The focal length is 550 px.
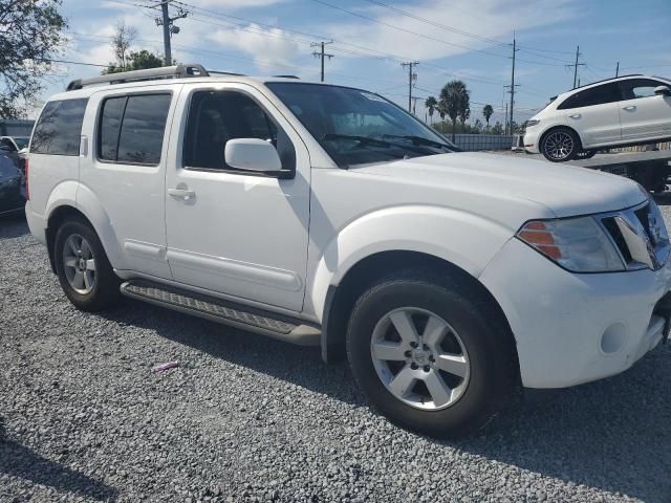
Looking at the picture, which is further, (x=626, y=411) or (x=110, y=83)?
(x=110, y=83)

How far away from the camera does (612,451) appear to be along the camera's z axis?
2668 mm

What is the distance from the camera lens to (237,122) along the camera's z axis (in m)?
3.65

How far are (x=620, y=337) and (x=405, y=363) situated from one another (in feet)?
3.30

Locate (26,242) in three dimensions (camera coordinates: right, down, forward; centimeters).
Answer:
(-471, -14, 844)

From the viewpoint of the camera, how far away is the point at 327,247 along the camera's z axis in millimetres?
2996

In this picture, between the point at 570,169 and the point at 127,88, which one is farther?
the point at 127,88

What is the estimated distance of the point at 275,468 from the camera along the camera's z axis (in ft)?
8.48

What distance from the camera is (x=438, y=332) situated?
268cm

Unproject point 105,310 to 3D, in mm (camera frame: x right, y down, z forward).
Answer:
(-1970, 507, 4738)

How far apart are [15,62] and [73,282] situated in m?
28.7

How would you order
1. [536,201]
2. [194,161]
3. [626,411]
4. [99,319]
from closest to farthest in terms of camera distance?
[536,201] → [626,411] → [194,161] → [99,319]

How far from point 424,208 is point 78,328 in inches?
125

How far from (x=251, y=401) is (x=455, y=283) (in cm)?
143

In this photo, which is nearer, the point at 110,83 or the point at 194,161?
the point at 194,161

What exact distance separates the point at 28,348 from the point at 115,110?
192cm

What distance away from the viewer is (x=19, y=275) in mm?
6328

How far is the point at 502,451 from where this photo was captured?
2709 millimetres

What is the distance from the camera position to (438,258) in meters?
2.66

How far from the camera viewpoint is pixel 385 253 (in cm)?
282

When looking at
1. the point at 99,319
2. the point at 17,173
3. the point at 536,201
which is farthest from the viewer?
the point at 17,173

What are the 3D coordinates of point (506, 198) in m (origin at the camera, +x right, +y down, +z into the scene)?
(0.76, -0.24, 2.47)

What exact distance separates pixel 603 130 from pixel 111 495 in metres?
11.3
